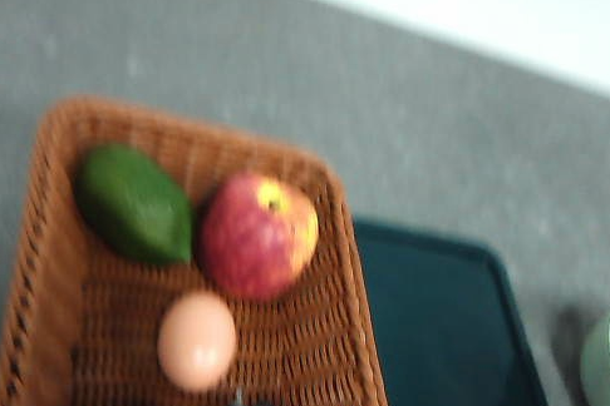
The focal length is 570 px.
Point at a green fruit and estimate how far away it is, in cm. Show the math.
Pixel: (134, 203)
Edges: (81, 156), (190, 259)
Size in the image = √((190 − 81)² + (259 − 156)²) = 150 px
Actual size ≈ 8.6 cm
Distance from the camera = focal length × actual size / size in the image = 570 × 8.6 / 150 = 32.7 cm
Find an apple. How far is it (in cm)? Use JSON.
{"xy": [259, 232], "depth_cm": 32.2}
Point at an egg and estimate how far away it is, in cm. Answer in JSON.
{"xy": [197, 341], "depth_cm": 30.3}
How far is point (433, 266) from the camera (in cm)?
47.6
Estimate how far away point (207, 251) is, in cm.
34.2
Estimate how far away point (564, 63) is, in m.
0.750
